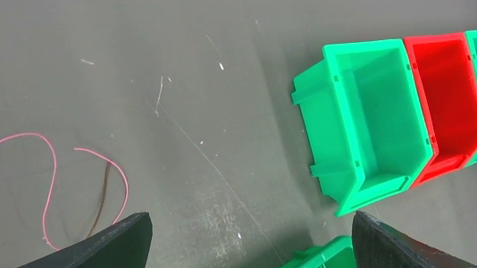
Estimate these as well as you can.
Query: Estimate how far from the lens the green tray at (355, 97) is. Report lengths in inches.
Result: 18.2 inches
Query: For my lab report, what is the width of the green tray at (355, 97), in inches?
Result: 5.2 inches
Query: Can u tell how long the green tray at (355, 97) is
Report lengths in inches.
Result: 7.3 inches
